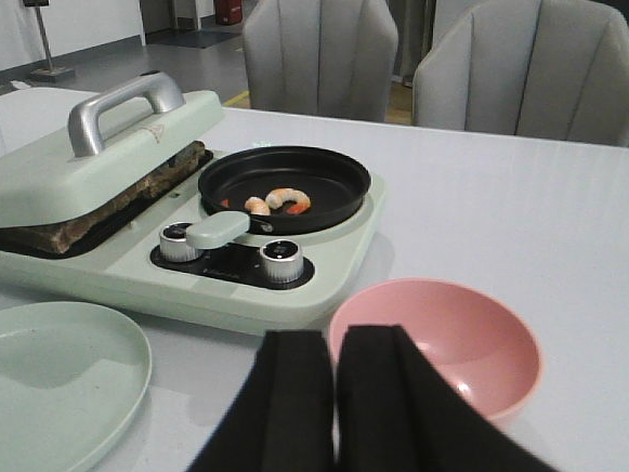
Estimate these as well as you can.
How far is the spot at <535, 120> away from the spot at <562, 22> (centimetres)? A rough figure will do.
21 centimetres.

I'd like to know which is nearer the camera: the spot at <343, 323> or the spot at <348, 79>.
The spot at <343, 323>.

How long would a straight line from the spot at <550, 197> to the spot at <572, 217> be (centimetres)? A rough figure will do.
5 centimetres.

